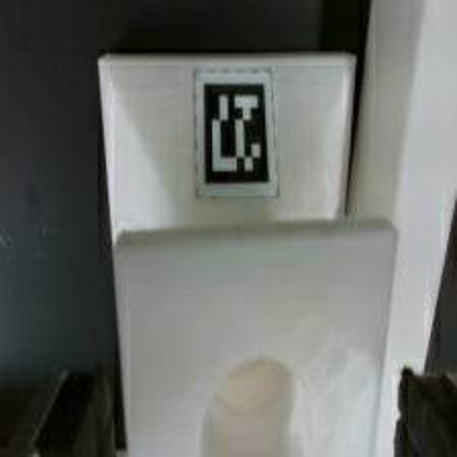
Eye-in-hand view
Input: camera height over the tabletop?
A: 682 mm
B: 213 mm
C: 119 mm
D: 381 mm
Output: C: 119 mm
